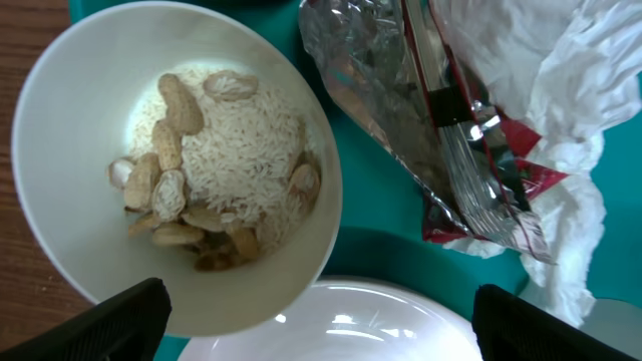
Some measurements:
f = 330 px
If the robot picked up the bowl @ 96,68, would it need to carry it left or right to reach the red-and-silver wrapper?
Right.
In the image, going from the bowl @ 96,68 to the red-and-silver wrapper, is the direction up or down?
Down.
